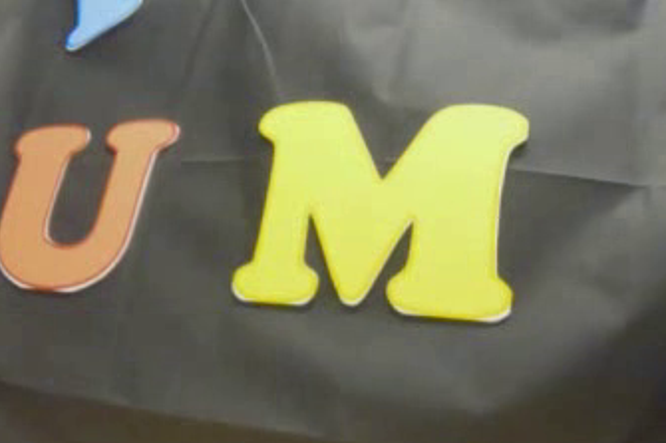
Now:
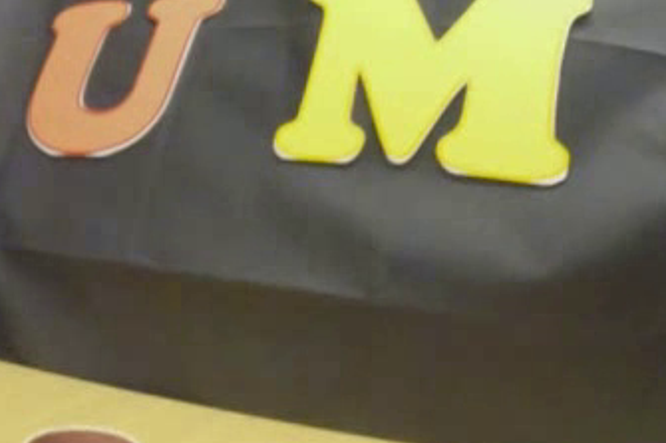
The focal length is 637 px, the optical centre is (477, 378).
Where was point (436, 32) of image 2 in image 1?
[380, 169]
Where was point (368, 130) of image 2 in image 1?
[321, 271]
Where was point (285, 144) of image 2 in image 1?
[243, 285]
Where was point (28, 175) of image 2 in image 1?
[0, 307]
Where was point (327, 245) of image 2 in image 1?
[288, 382]
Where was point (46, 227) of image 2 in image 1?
[20, 360]
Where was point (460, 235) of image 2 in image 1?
[413, 374]
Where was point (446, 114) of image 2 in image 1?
[394, 254]
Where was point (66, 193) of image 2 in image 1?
[37, 327]
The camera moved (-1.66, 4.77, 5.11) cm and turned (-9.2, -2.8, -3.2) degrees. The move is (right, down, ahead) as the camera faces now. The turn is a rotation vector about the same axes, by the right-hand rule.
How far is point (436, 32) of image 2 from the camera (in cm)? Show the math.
Match in image 1: (380, 169)
Lens distortion: too large to triangulate
Depth ~ 68.1 cm
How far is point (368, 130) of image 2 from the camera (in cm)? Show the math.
Match in image 1: (321, 271)
Lens distortion: too large to triangulate
Depth ~ 70.7 cm
